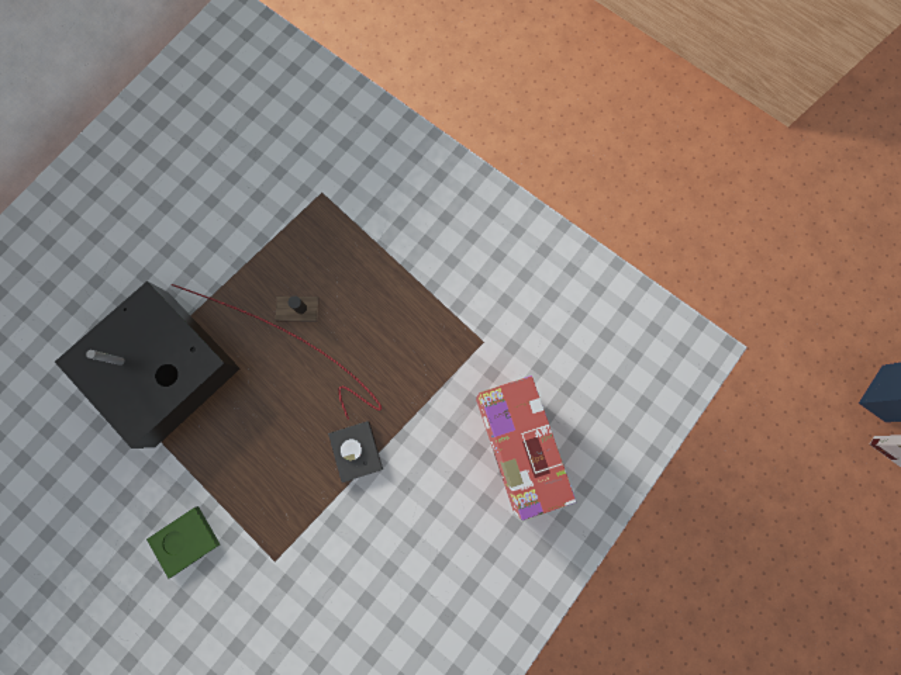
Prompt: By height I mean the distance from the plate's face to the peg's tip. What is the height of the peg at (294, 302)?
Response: 3.7 cm

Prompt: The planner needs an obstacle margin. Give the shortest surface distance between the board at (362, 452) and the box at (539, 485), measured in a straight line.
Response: 15.6 cm

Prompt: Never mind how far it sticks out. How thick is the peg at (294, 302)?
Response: 1.8 cm

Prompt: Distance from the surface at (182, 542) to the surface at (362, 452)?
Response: 27.0 cm

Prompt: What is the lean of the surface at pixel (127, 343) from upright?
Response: 90 degrees

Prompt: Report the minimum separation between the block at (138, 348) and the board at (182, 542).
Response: 10.4 cm

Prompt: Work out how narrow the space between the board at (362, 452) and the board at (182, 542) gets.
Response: 18.5 cm

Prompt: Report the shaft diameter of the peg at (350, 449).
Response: 2.8 cm

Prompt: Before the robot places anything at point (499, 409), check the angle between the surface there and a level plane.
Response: 0 degrees

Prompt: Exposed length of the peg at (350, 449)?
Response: 0.7 cm

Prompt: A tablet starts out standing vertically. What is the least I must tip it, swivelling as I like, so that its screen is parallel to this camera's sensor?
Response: 79 degrees

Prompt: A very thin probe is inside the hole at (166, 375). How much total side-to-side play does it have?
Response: 3.1 cm

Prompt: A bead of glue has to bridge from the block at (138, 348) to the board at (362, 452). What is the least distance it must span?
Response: 16.3 cm

